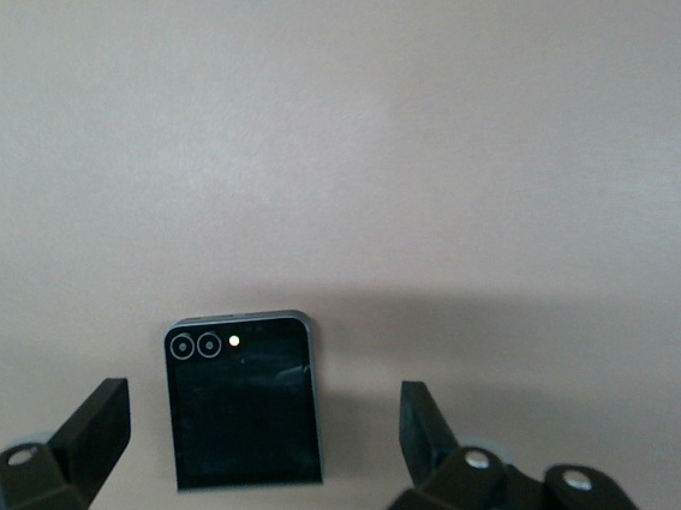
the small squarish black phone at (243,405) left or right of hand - Left.
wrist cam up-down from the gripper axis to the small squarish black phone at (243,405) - Down: 0.035 m.
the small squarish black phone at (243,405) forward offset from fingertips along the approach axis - 0.057 m.
